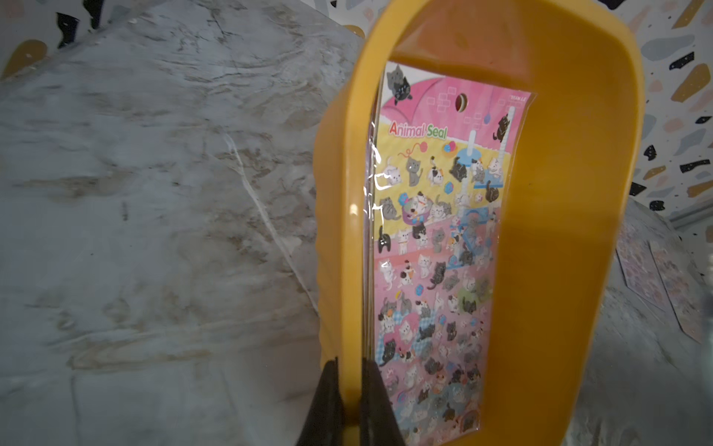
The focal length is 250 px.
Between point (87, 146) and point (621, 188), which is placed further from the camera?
point (87, 146)

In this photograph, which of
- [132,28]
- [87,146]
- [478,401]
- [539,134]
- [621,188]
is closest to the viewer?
[621,188]

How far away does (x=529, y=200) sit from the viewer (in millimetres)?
151

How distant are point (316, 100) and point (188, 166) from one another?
18.1cm

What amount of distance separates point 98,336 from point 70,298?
0.030m

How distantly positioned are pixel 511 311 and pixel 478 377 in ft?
0.159

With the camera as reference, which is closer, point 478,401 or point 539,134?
point 539,134

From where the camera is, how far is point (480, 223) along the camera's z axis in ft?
0.502

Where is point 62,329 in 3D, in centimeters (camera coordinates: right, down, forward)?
(-17.7, 5.5, 15.2)

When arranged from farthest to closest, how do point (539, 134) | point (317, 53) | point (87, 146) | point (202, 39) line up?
point (317, 53), point (202, 39), point (87, 146), point (539, 134)

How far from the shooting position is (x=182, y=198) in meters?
0.211

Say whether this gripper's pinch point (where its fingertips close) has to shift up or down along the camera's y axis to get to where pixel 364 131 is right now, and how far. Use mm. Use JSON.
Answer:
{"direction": "up", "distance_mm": 76}

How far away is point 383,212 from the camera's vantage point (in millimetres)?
124

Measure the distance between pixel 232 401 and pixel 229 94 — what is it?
279 millimetres

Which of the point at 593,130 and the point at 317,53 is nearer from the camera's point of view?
the point at 593,130

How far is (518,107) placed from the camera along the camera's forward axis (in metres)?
0.146

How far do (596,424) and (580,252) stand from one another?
268 millimetres

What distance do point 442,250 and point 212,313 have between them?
166 millimetres

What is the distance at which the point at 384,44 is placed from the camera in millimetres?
68

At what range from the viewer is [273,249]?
0.222 meters

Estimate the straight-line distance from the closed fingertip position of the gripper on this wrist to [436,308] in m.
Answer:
0.072

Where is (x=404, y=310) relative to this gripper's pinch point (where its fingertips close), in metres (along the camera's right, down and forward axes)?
(0.028, -0.010, 0.042)

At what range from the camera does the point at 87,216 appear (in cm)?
18.1

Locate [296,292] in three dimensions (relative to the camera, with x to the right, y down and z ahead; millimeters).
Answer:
(-47, 48, 213)

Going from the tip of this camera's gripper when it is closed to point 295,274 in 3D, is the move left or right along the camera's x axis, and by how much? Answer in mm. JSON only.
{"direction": "left", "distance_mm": 50}

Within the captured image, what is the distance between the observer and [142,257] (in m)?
0.183

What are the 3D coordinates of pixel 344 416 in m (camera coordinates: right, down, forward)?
(-0.002, 0.052, 0.075)
